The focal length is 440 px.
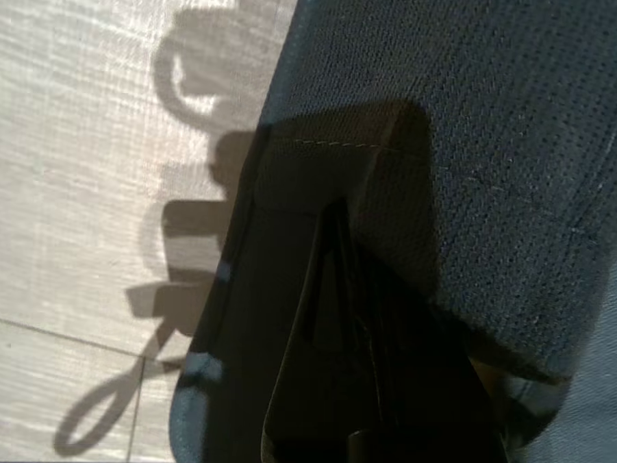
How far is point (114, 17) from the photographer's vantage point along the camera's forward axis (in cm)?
13.2

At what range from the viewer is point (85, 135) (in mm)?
144

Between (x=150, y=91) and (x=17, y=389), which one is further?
(x=17, y=389)

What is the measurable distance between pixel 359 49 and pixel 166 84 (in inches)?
2.37

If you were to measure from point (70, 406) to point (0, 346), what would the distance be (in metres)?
0.035

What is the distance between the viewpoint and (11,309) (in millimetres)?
166

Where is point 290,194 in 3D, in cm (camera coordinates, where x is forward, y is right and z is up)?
(13.5, -0.5, 1.1)

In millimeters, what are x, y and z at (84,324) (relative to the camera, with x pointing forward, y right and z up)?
(167, -83, -34)

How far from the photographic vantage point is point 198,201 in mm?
149

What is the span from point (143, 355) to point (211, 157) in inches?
3.21

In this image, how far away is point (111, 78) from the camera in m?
0.138

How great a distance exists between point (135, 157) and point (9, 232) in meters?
0.055

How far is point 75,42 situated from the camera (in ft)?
0.443

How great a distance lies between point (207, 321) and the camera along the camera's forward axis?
161mm

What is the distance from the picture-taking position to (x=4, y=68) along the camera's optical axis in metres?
0.139

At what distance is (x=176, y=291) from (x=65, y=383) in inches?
2.50

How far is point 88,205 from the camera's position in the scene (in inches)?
5.96

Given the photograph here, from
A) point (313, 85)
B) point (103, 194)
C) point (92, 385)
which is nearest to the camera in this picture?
point (313, 85)

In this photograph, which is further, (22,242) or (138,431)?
(138,431)

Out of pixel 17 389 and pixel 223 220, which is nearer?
pixel 223 220

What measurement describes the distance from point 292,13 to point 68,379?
158 mm

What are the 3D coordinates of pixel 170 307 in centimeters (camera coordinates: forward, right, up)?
(16.2, -5.0, -2.7)

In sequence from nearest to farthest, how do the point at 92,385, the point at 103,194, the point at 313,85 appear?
1. the point at 313,85
2. the point at 103,194
3. the point at 92,385
